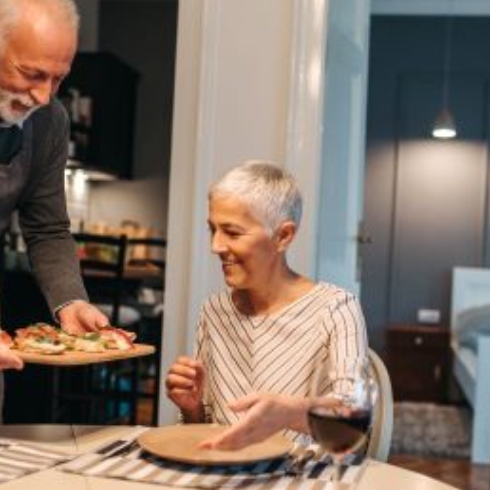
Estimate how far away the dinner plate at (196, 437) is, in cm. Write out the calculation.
Endpoints: (137, 444), (295, 444)
Actual size: about 22.5 cm
Apparent size = 295 - 137 = 158 px
Focal length: about 910 px
Depth = focal length * actual size / apparent size = 910 * 22.5 / 158 = 129.6 cm
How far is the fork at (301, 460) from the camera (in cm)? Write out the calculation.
Endpoints: (312, 444), (288, 475)
Actual size: about 5.6 cm
Apparent size = sqrt((312 - 288)^2 + (475 - 444)^2) = 39 px
Depth = focal length * actual size / apparent size = 910 * 5.6 / 39 = 130.7 cm
